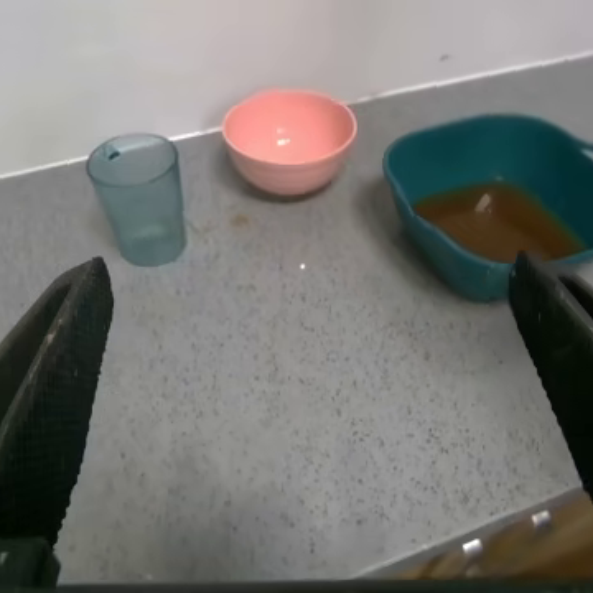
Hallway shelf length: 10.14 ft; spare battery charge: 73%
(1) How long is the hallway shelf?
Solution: The hallway shelf is 10.14 ft long.
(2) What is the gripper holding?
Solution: Nothing
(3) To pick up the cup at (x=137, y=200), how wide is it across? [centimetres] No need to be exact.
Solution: Just about 8 centimetres.
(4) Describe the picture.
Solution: A speckled grey countertop against a pale wall holds a translucent blue cup, a pink bowl and a teal container of brown liquid, with black gripper fingers at both sides.
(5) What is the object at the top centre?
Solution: It is a pink bowl.
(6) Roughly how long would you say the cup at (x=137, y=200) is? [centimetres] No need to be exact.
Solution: 13 centimetres, roughly.
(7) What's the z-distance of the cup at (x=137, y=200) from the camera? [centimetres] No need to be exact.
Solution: The depth is 48 centimetres.
